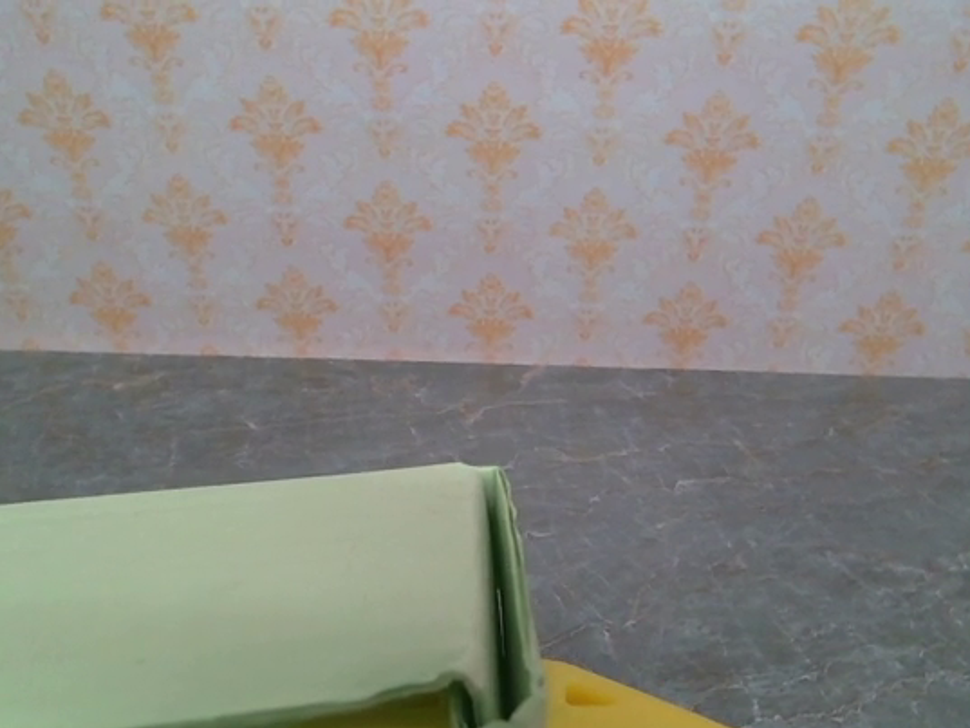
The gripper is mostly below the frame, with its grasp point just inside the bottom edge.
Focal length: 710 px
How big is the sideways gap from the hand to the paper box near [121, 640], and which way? 4.5 cm left.
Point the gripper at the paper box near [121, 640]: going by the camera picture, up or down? It has to go up to point at the paper box near [121, 640].
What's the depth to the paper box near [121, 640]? About 8.1 cm.
